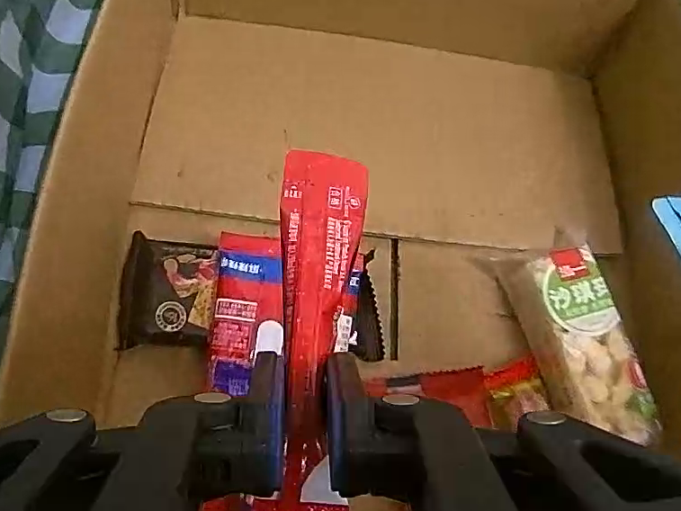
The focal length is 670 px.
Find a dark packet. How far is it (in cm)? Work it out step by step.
Location: (165, 293)
Edges: (161, 346), (171, 242)
Size in pixels = sqrt((171 - 161)^2 + (346 - 242)^2) = 104 px
Physical size ≈ 4.7 cm
Distance from the camera = focal length * physical size / size in pixels = 670 * 4.7 / 104 = 30.3 cm
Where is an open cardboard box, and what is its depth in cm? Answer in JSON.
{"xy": [660, 55], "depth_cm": 31.9}
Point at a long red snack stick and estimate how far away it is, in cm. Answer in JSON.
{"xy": [323, 253], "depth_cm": 16.7}
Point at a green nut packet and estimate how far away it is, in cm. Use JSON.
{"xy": [584, 334], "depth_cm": 28.4}
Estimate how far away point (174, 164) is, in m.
0.335
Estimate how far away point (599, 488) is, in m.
0.070
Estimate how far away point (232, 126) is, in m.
0.351
